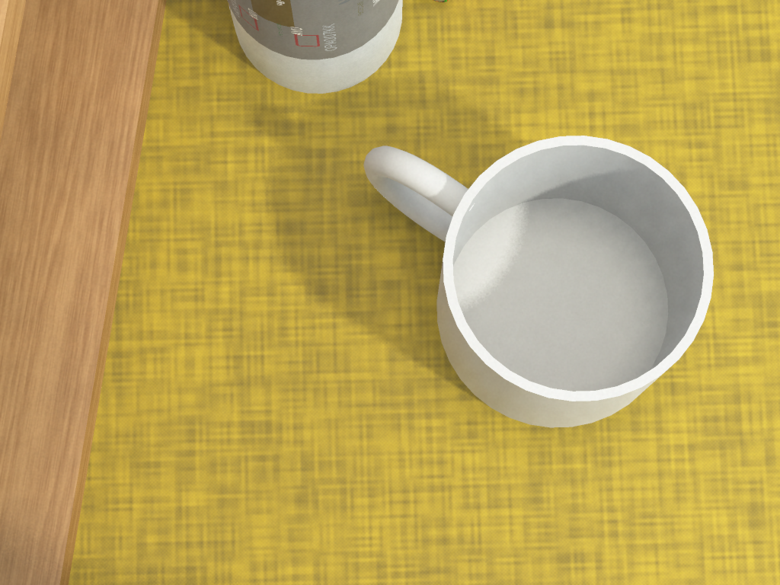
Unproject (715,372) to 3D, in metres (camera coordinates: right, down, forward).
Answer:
(0.112, 0.027, 0.632)

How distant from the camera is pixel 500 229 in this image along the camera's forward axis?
637 mm

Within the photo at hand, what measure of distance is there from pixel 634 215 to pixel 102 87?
187 mm

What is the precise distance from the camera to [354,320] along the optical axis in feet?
2.085

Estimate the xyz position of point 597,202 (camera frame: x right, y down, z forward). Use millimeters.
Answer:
(71, -31, 634)

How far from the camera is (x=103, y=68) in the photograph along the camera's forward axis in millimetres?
634

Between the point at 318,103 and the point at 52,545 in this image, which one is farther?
the point at 318,103

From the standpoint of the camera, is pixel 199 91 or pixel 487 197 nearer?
pixel 487 197

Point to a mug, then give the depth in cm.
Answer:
(559, 273), 63.4 cm

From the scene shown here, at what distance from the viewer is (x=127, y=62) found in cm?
63.5

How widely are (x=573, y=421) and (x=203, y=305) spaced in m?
0.133

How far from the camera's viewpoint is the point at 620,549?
622mm

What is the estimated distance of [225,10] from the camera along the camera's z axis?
65.5 centimetres

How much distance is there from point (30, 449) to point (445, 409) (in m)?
0.140

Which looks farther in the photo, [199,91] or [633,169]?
[199,91]

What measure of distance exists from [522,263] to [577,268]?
1.9cm

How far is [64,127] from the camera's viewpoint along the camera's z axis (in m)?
0.631

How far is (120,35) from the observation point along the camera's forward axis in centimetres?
63.6
